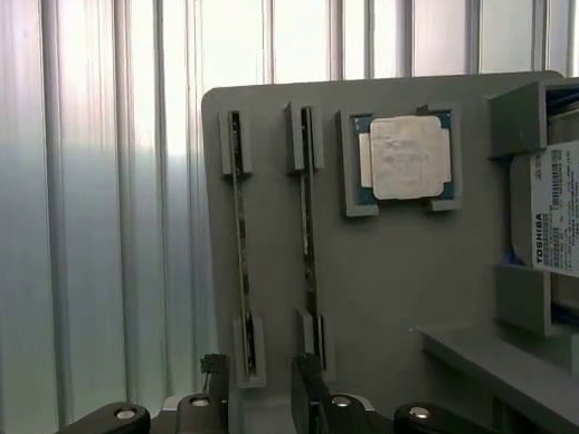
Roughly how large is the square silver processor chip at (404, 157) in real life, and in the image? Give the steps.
Real size: about 4.8 cm
Endpoints: (360, 159), (450, 156)
Size in the image = sqrt((450 - 360)^2 + (159 - 156)^2) = 90 px
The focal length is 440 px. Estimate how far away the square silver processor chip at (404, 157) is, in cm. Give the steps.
Depth = focal length * real size / size in the image = 440 * 4.8 / 90 = 23.5 cm
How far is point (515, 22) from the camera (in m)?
0.25
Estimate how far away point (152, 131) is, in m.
0.25
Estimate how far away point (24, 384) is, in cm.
25.0
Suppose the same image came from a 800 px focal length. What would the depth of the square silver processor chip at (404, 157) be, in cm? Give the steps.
Depth = focal length * real size / size in the image = 800 * 4.8 / 90 = 42.7 cm
